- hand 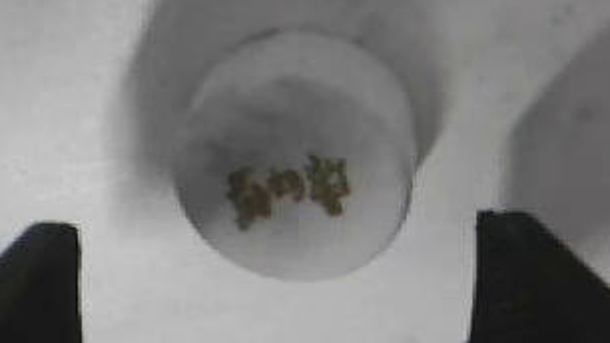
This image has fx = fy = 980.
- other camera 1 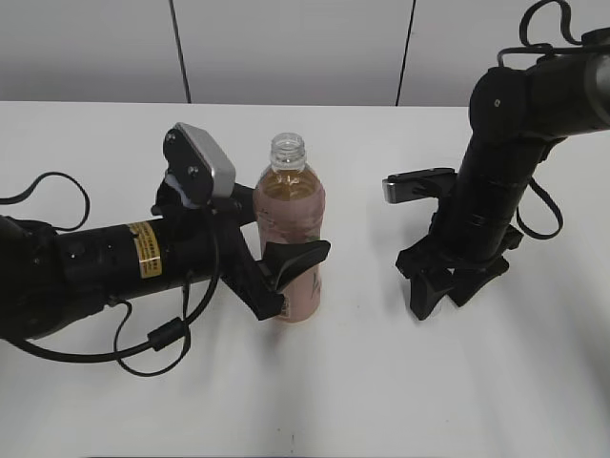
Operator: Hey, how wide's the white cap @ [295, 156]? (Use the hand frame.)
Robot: 1.0 inches
